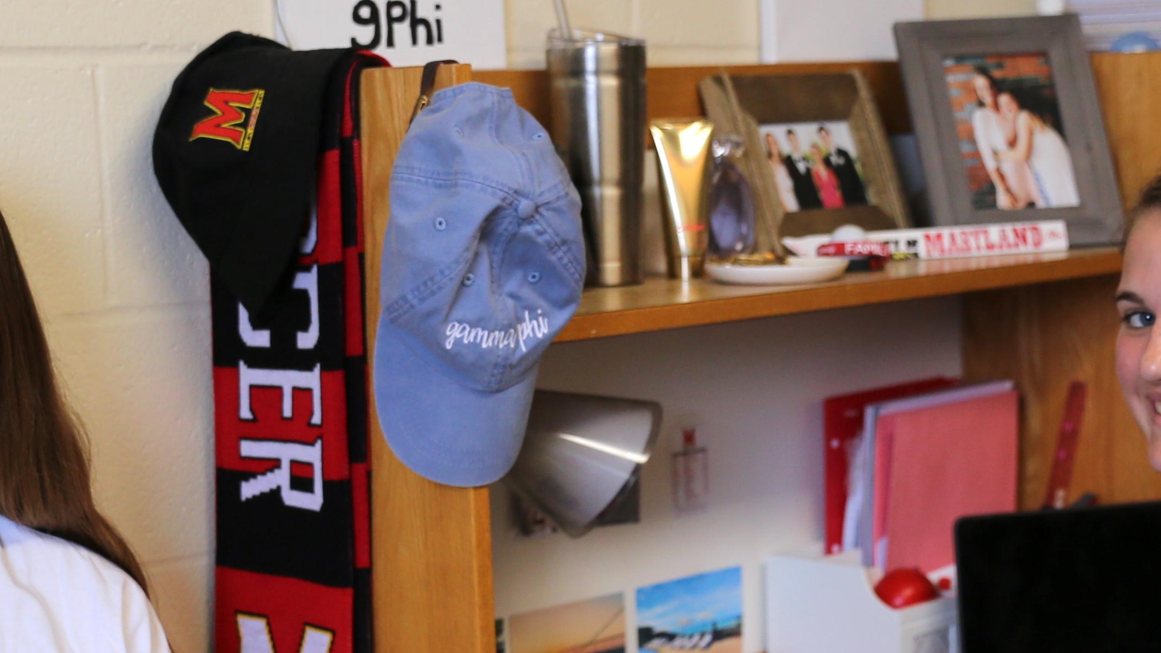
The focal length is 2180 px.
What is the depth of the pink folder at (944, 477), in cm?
249.8
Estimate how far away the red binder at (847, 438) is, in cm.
250.6
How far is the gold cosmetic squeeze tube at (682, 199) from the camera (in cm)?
215.6
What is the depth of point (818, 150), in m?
2.346
